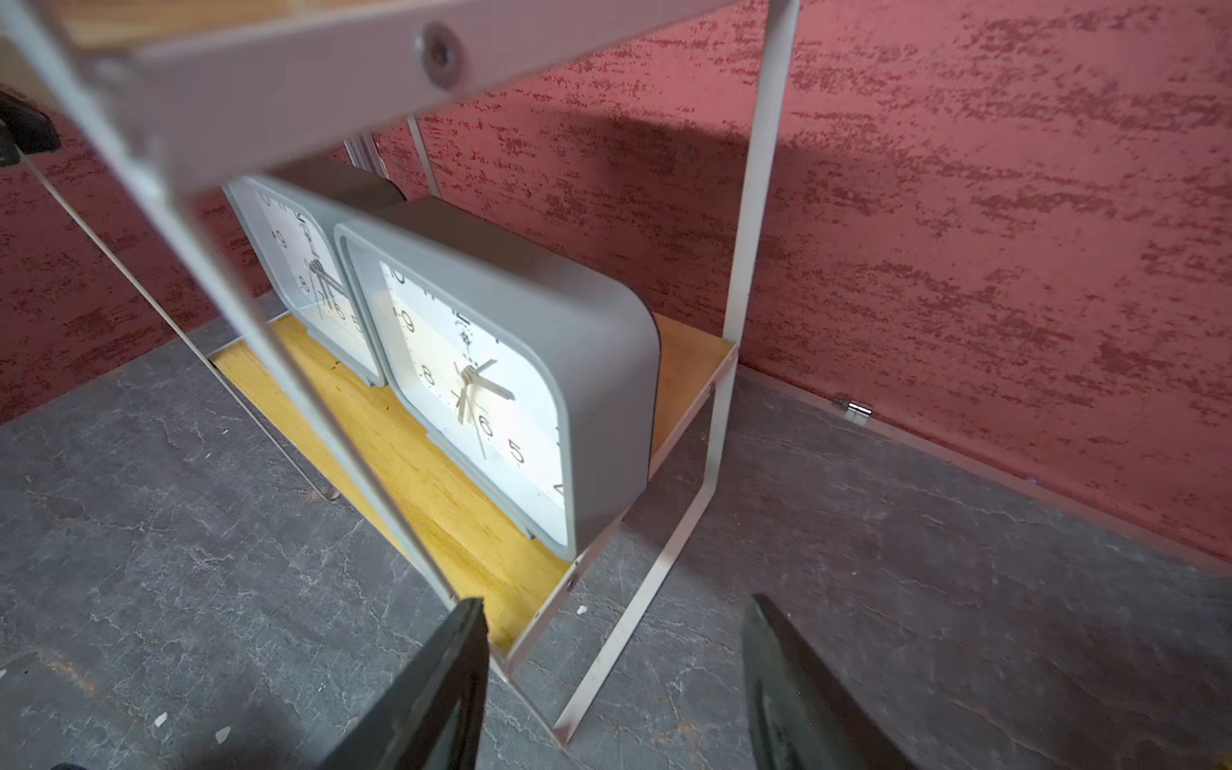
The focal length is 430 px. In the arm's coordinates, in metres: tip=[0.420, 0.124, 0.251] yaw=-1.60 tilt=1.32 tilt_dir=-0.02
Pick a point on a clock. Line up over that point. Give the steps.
Clock: pixel (520, 343)
Where the gripper would land: below the image
Gap right in the image ≈ -0.024 m
Gap up in the image ≈ 0.055 m
Image right, in the arm's axes = (cos(yaw), sin(yaw)) = (cos(-1.60), sin(-1.60)) = (-0.029, -1.000)
Image up, in the arm's axes = (-sin(yaw), cos(yaw)) = (1.000, -0.029)
Move = gap right × image right + gap up × image up = -0.024 × (-0.029, -1.000) + 0.055 × (1.000, -0.029) = (0.056, 0.022) m
Target = tip + move = (0.420, 0.124) + (0.056, 0.022) = (0.476, 0.146) m
Distance to move = √(0.056² + 0.022²) = 0.060 m
Lined up before the move (within 0.02 m)? 0.060 ≥ 0.02, so no
